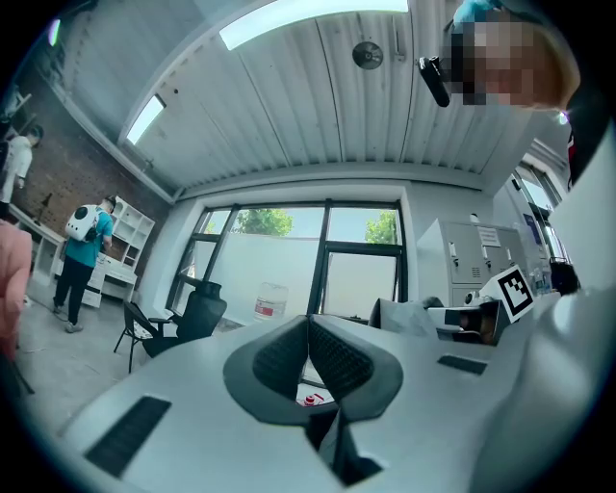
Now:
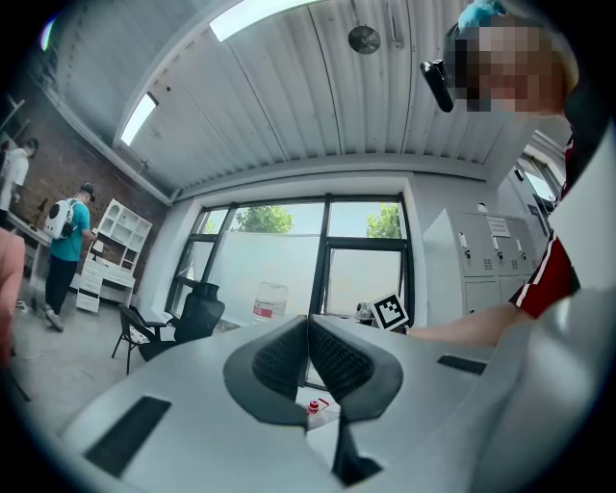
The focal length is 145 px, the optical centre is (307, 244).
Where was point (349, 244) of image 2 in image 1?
[347, 248]
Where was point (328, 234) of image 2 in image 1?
[327, 238]
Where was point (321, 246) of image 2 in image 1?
[320, 249]
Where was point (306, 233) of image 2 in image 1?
[306, 236]
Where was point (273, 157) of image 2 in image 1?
[276, 162]
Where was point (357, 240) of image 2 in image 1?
[355, 244]
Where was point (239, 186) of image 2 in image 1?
[242, 188]
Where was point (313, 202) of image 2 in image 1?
[313, 207]
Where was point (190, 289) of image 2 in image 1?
[192, 287]
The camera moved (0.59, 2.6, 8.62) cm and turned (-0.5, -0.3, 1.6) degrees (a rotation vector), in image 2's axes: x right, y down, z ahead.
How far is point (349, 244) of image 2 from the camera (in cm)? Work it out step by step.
Same point in image 1: (347, 248)
Lens distortion: small
Corrected for the turn = (347, 248) rotated by (0.5, 0.3, -1.6) degrees = (348, 246)
Disparity in y = 246 - 244 = 2 px, too small to triangulate
Estimated depth ≈ 167.8 cm
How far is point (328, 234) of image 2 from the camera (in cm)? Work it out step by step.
Same point in image 1: (327, 238)
Lens distortion: small
Corrected for the turn = (327, 238) rotated by (0.5, 0.3, -1.6) degrees = (328, 236)
Disparity in y = 236 - 234 = 2 px, too small to triangulate
Estimated depth ≈ 182.7 cm
